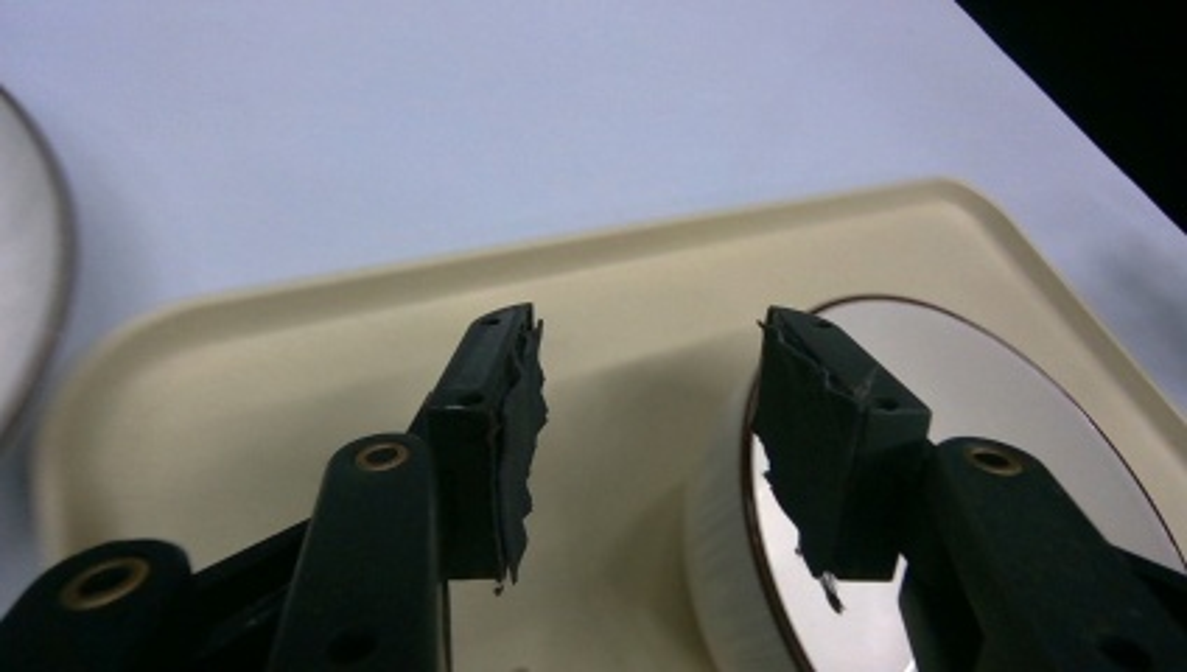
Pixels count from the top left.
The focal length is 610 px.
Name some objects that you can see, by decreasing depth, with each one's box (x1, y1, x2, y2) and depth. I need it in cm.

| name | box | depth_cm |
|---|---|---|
| beige tray | [36, 182, 1187, 669] | 14.1 |
| white plate | [0, 87, 73, 451] | 12.8 |

